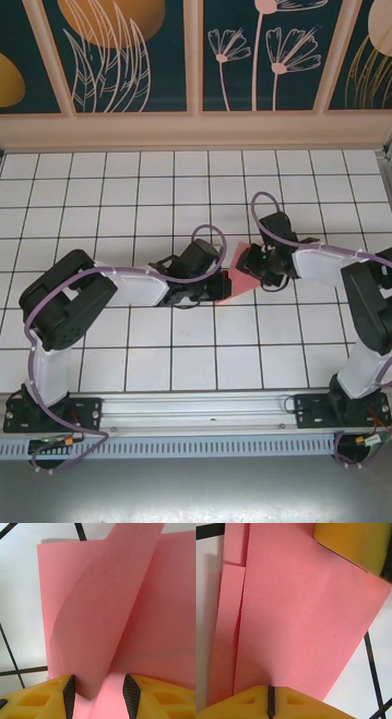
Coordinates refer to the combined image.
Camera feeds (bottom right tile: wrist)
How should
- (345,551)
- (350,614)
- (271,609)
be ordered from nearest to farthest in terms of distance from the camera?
(345,551) < (271,609) < (350,614)

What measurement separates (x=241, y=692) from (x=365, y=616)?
0.218 ft

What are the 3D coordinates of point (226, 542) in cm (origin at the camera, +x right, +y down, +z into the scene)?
(-2.1, -2.5, 8.5)

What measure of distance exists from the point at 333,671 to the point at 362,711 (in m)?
0.032

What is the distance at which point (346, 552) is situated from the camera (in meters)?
0.070

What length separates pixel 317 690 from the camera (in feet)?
0.368

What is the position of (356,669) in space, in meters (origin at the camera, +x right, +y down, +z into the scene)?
(0.028, 0.022, 0.131)

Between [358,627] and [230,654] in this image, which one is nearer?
[230,654]

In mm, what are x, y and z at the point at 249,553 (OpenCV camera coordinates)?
(-14, -21, 86)

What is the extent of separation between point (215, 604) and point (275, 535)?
30 mm

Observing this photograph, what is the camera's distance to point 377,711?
14.3cm

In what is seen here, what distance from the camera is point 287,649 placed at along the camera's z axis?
0.099 m

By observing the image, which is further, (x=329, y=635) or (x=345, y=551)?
(x=329, y=635)

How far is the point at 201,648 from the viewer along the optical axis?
8.3cm

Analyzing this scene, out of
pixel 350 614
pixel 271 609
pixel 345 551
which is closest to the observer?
pixel 345 551

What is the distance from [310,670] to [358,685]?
0.114 feet

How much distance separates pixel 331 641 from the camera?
0.371ft

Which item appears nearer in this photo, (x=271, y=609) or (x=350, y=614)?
(x=271, y=609)

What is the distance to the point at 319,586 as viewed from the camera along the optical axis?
0.335ft

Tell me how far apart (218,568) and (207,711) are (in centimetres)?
4.2

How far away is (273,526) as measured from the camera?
3.49 inches

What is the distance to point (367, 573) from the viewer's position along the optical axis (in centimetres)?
12.0
